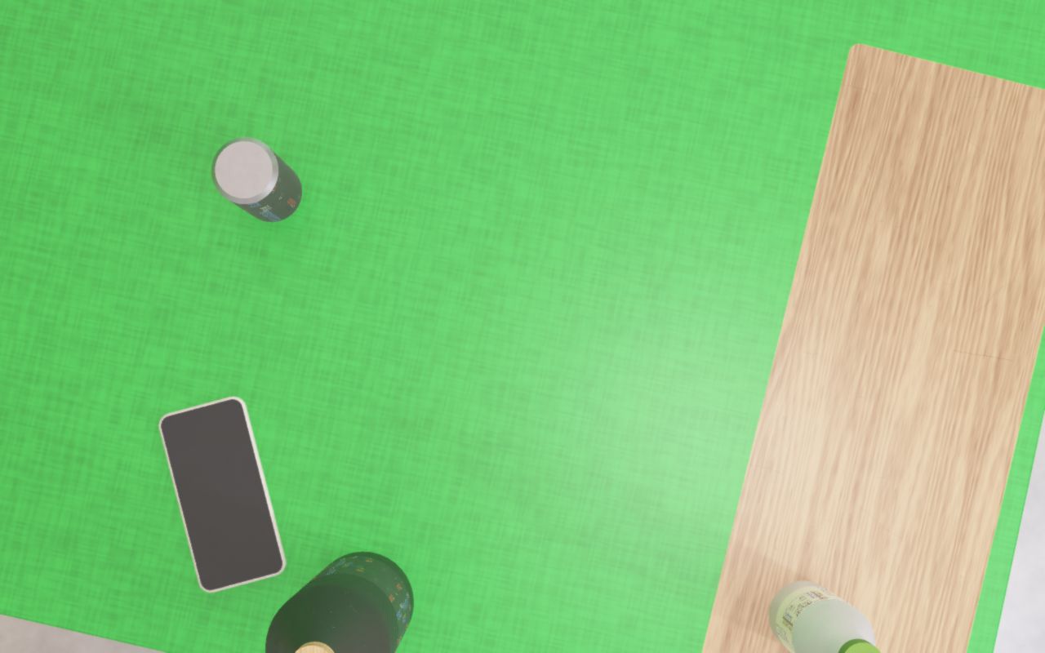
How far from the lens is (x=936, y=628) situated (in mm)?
1295

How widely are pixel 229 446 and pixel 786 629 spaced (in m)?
0.492

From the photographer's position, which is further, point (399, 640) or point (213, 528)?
point (213, 528)

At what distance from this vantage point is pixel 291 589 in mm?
1299

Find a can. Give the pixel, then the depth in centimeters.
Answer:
(256, 179), 118.0 centimeters

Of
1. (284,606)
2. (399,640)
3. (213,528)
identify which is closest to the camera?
(284,606)

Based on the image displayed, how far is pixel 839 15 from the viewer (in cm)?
132.0

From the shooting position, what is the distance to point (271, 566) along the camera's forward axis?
129.2 cm

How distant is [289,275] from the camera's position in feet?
4.301

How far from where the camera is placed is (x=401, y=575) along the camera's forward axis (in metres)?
1.272

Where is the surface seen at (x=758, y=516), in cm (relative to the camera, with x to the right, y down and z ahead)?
(20.4, 16.4, 130.0)

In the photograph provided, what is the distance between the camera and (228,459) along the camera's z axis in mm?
1296

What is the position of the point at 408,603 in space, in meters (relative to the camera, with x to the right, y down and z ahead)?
(-0.094, 0.229, 1.245)

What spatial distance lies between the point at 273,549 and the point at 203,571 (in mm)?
62

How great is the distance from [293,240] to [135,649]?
1.099 metres

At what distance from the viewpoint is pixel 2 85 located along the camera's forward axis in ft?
4.328

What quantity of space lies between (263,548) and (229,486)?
61 millimetres
